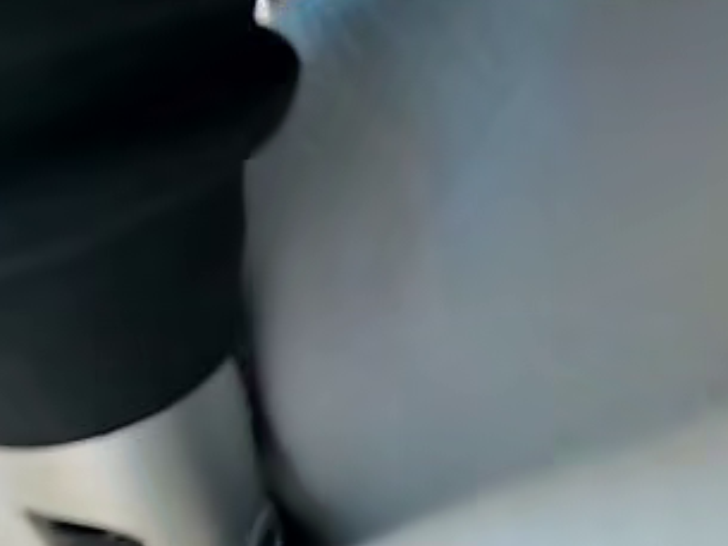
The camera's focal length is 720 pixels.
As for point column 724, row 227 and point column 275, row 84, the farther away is point column 724, row 227.
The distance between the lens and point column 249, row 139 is 7.8 centimeters.
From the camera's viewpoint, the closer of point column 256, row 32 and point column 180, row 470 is point column 256, row 32.
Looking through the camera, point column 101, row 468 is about 10.5 centimeters away.
